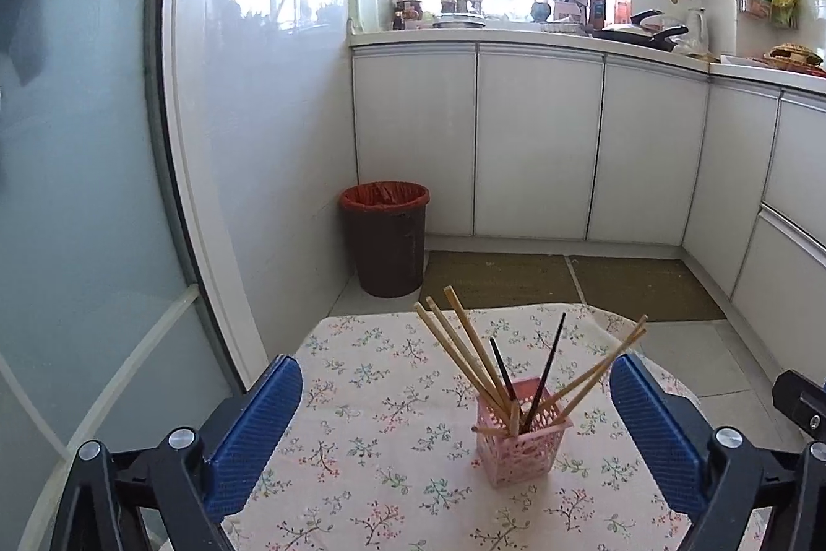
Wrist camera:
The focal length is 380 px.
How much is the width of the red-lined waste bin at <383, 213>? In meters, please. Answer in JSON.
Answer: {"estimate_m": 0.229}
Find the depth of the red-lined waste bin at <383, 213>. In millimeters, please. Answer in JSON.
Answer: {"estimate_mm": 1003}
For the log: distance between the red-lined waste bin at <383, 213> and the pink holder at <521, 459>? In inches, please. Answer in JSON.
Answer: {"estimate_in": 30.7}
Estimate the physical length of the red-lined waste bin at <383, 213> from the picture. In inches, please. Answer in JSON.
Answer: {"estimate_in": 14.5}
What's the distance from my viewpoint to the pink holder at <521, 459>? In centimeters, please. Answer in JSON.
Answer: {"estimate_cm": 33.7}
